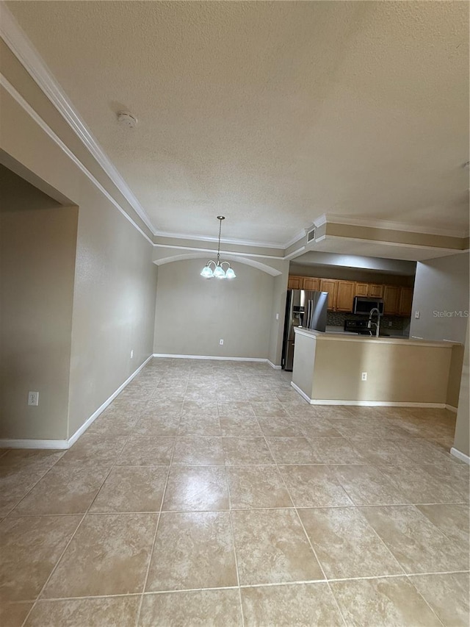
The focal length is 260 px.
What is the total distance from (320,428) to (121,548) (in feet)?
7.02

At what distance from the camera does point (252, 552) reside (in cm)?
137

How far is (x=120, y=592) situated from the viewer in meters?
1.15

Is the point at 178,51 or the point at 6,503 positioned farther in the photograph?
the point at 6,503

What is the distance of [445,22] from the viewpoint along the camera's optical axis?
3.52 ft

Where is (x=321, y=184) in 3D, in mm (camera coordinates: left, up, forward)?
(-860, 1289, 2584)

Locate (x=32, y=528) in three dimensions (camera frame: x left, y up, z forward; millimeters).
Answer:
(1122, -1189, 1437)

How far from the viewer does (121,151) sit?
223 centimetres

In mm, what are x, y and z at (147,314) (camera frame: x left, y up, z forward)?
(1658, -28, 4938)

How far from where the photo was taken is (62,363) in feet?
6.88

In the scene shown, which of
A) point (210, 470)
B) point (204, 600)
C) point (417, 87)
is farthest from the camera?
point (210, 470)

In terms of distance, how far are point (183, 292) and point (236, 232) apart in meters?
1.90

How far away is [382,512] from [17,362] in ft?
9.44

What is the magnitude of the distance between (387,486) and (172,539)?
5.18ft

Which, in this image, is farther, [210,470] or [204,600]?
[210,470]

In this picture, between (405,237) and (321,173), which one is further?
(405,237)

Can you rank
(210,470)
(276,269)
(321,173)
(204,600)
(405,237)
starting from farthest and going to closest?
(276,269) > (405,237) > (321,173) > (210,470) > (204,600)

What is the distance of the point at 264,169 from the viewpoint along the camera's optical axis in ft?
7.77

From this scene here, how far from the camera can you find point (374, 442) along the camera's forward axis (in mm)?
2623

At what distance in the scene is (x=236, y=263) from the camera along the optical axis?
5.84 m

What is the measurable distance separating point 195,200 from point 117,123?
1450mm

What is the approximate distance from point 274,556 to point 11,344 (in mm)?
2333

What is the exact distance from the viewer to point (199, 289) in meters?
5.80
